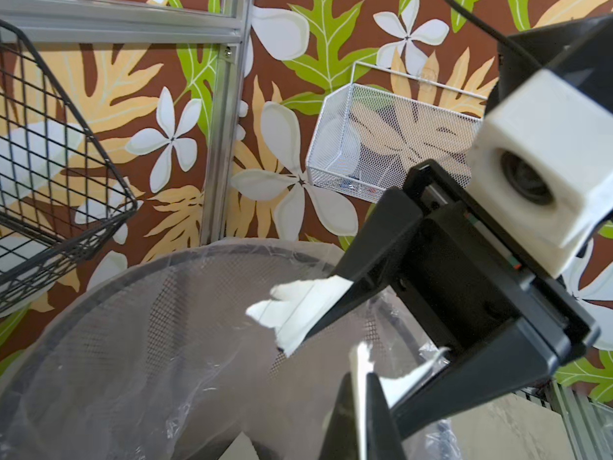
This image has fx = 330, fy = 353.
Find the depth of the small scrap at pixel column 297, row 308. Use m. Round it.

Roughly 0.13 m from the viewpoint.

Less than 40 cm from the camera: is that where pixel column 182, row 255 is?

yes

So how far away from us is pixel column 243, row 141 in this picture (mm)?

Pixel column 243, row 141 sits about 621 mm away.

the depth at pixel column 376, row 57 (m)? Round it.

Roughly 0.46 m.

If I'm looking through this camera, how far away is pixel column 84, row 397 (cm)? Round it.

Somewhere near 23 cm.

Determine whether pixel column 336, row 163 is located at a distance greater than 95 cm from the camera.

no

